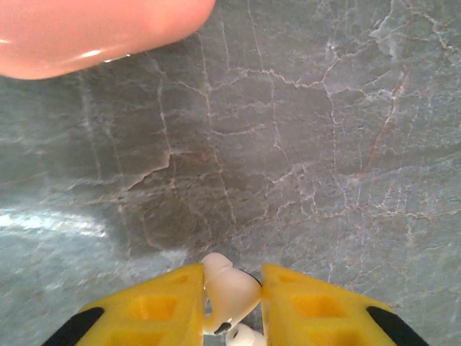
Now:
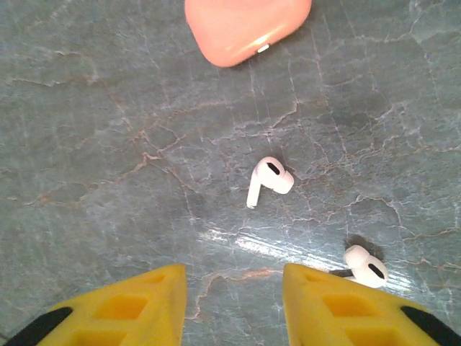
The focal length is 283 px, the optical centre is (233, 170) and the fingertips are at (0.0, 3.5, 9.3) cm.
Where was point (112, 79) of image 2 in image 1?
out of view
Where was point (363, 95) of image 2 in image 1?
[263, 151]
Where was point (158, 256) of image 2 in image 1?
out of view
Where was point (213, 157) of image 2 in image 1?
[3, 242]
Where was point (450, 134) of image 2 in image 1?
[338, 200]
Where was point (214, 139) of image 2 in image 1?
[1, 209]
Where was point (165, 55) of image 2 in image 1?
out of view
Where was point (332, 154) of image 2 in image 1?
[217, 226]
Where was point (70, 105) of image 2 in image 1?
out of view
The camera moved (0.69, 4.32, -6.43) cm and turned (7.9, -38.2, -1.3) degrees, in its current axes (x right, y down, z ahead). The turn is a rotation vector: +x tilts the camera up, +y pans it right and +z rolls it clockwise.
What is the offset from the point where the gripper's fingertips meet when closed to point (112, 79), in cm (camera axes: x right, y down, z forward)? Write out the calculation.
Same point in image 1: out of view, so can't triangulate
Depth by eye ≈ 19.0 cm
Right of the camera = (x - centre x) * depth / focal length = (112 - 233) * 19.0 / 283 = -8.1 cm
Down from the camera = (y - centre y) * depth / focal length = (79 - 170) * 19.0 / 283 = -6.1 cm
Offset = (right, down, depth) - fingertips = (-8.1, -6.1, 19.0) - (0.0, 3.5, 9.3) = (-8.1, -9.6, 9.7) cm
Between the fingers? no
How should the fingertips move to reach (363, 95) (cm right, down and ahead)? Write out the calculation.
Same point in image 1: (263, 151)
Lens distortion: small
With the camera's turn undone = (263, 151) rotated by (-7.9, 38.2, 1.3) degrees = (509, 196)
Parallax in x = 509 - 363 = 146 px
Pixels from centre = 509 - 233 = 276 px
Depth = (focal length * move right - pixels from centre * move ahead) / parallax = (283 * 0.69 - 276 * (-6.43)) / 146 = (195.27 - (-1774.68)) / 146 = 1969.95 / 146 = 13.5 cm
Right of the camera = (x - centre x) * depth / focal length = (363 - 233) * 13.5 / 283 = 6.2 cm
Down from the camera = (y - centre y) * depth / focal length = (95 - 170) * 13.5 / 283 = -3.6 cm
Offset = (right, down, depth) - fingertips = (6.2, -3.6, 13.5) - (0.0, 3.5, 9.3) = (6.2, -7.1, 4.2) cm
Between the fingers? no
